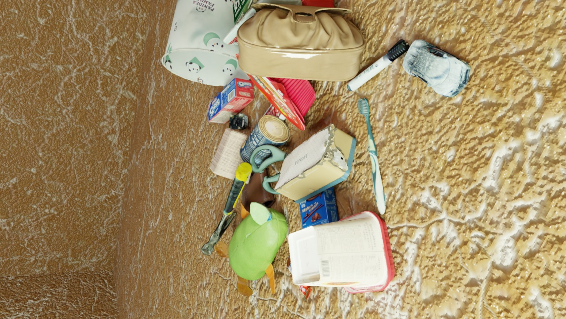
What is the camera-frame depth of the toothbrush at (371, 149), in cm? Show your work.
Edge pixels: (362, 98), (382, 215)
True span parallel to the image plane: about 18.4 cm
Span in the image = sqrt((382 - 362)^2 + (215 - 98)^2) = 119 px
Focal length: about 410 px
Distance from the camera = focal length * true span / span in the image = 410 * 18.4 / 119 = 63.4 cm
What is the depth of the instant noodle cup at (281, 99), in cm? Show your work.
Edge pixels: (249, 74), (303, 130)
True span parallel to the image plane: about 14.8 cm
Span in the image = sqrt((303 - 249)^2 + (130 - 74)^2) = 78 px
Distance from the camera = focal length * true span / span in the image = 410 * 14.8 / 78 = 77.8 cm
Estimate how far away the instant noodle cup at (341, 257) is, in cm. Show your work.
Edge pixels: (289, 251), (391, 251)
True span parallel to the image plane: about 15.2 cm
Span in the image = 391 - 289 = 102 px
Distance from the camera = focal length * true span / span in the image = 410 * 15.2 / 102 = 61.1 cm
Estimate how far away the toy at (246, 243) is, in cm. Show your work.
Edge pixels: (251, 202), (251, 295)
True span parallel to the image plane: about 20.4 cm
Span in the image = 295 - 202 = 93 px
Distance from the camera = focal length * true span / span in the image = 410 * 20.4 / 93 = 89.9 cm
